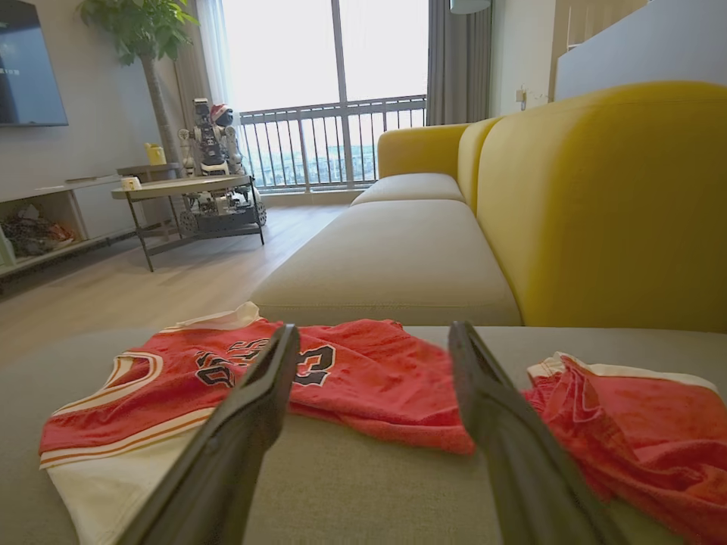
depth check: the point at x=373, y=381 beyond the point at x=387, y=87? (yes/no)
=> no
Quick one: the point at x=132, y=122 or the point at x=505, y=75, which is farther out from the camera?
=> Looks like the point at x=132, y=122.
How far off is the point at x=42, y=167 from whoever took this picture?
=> The camera is 2.22 m from the point at x=42, y=167.
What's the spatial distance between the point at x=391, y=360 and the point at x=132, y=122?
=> Somewhere around 3.28 m.
